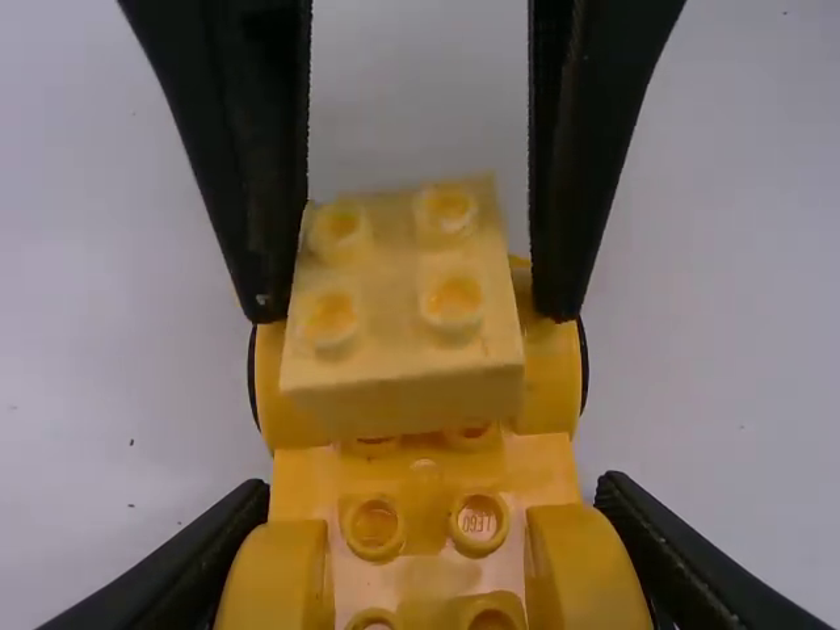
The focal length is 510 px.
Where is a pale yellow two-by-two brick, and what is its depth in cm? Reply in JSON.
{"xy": [400, 309], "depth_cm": 7.2}
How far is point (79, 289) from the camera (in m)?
0.130
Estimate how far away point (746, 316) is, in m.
0.125
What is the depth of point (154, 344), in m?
0.121
